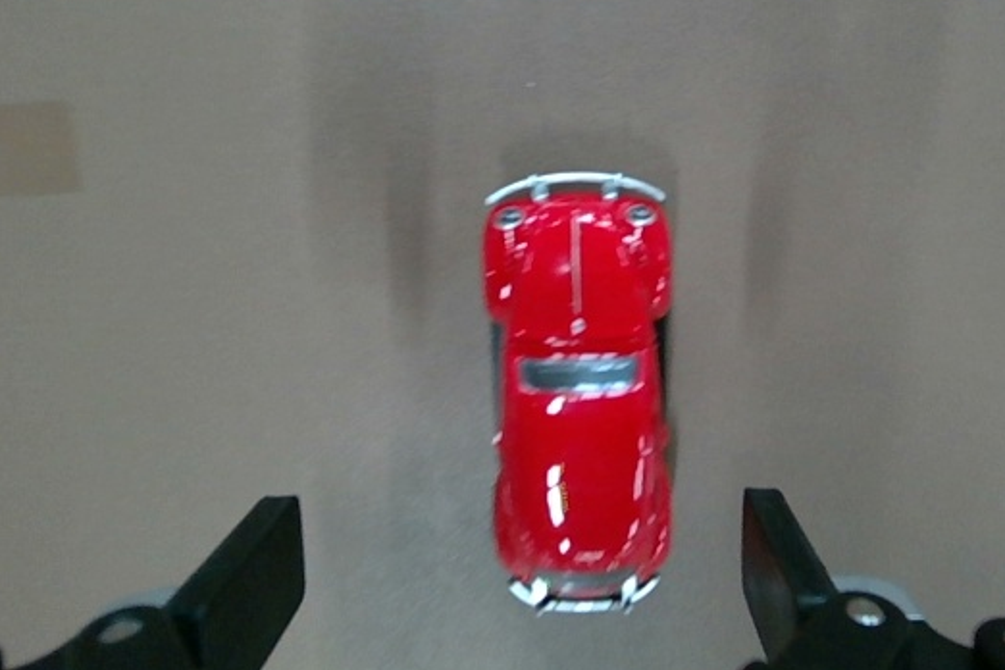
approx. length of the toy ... 114 millimeters.
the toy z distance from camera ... 167 millimeters.
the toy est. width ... 39 millimeters.
